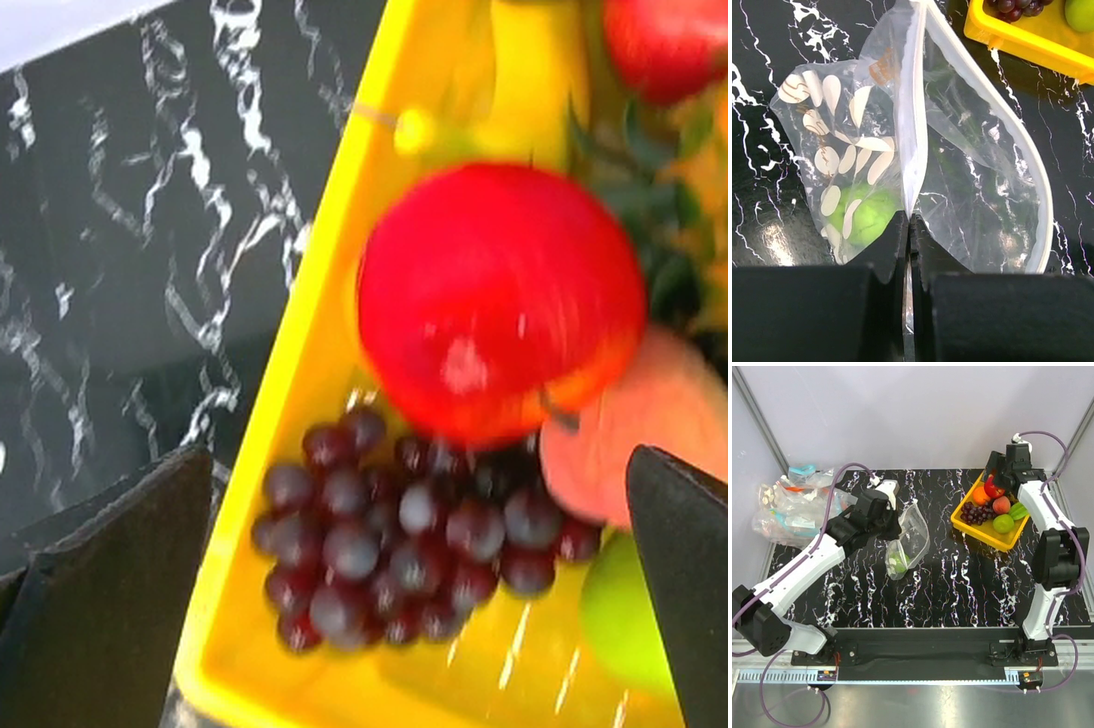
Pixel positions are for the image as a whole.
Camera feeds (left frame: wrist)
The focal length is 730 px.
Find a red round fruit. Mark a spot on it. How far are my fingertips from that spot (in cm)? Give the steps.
Where the fingertips would meet: pixel (416, 465), depth ≈ 14.9 cm
Red round fruit: pixel (502, 298), depth ≈ 17.5 cm
Ahead = object depth - fingertip depth = 17.5 - 14.9 = 2.6 cm
Right of the fingertips ≈ 2.0 cm
Down from the fingertips ≈ -3.7 cm
Total distance = sqrt(ahead^2 + right^2 + down^2) = sqrt(2.6^2 + 2.0^2 + (-3.7)^2) = 4.9 cm
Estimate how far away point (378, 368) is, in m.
0.196
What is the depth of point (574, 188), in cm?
19.2
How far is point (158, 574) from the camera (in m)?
0.120
